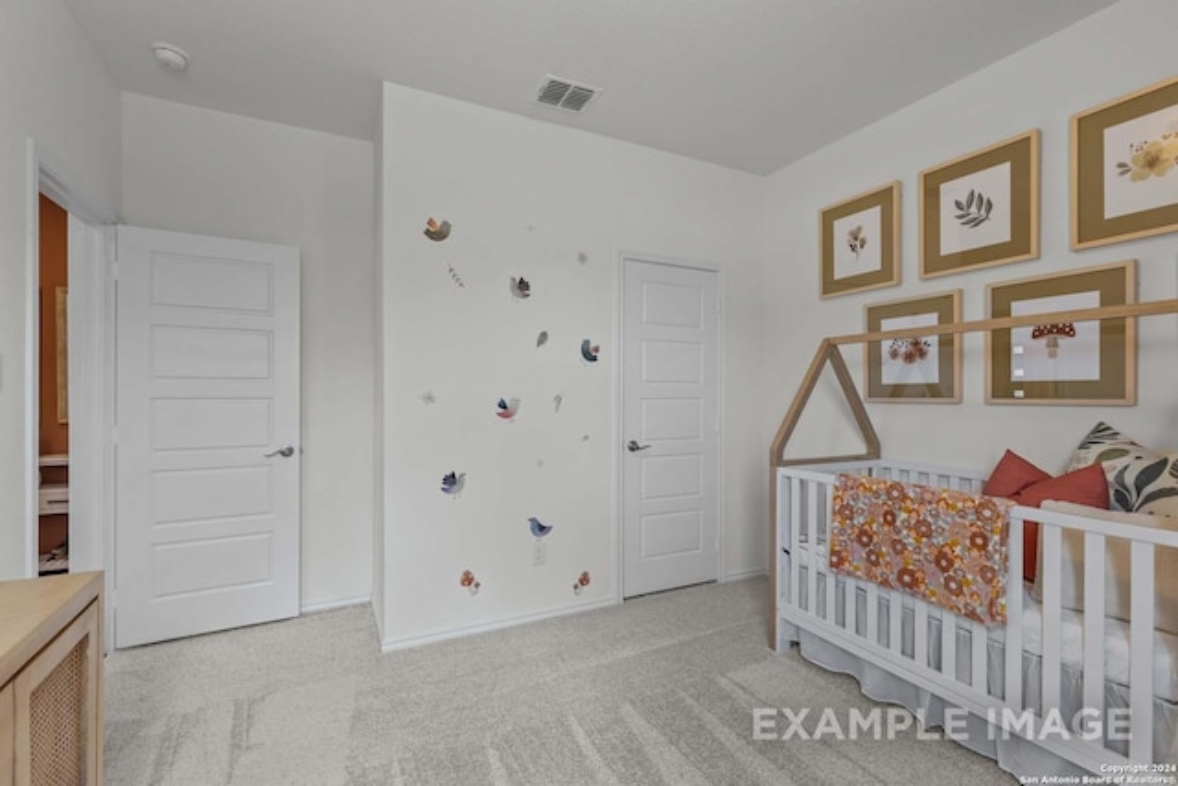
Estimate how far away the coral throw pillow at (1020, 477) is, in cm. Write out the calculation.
Edges: (1005, 450), (1050, 478)
Actual size ≈ 20.1 cm
Size in the image = √((1050 − 1005)² + (478 − 450)²) = 53 px
Focal length ≈ 530 px
Depth = focal length × actual size / size in the image = 530 × 20.1 / 53 = 201.0 cm
